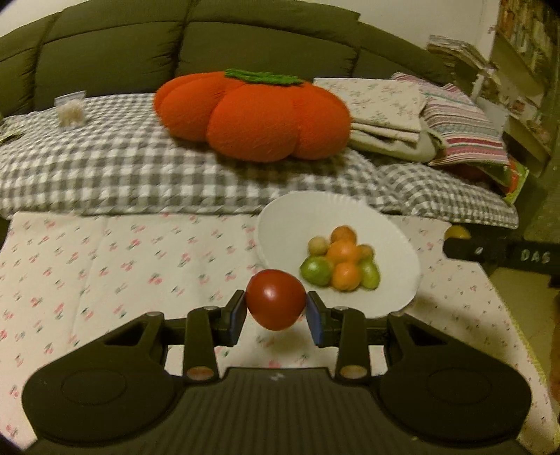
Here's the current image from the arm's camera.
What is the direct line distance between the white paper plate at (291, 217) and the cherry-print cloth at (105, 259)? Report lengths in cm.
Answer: 24.4 centimetres.
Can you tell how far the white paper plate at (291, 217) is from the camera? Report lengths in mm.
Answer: 344 millimetres.
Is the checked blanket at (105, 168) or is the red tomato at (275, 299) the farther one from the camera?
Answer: The checked blanket.
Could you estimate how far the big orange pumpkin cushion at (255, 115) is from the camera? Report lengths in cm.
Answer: 32.1 centimetres.
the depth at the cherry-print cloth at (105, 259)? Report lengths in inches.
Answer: 10.4 inches.
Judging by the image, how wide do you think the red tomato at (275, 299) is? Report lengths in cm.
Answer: 3.5 centimetres.
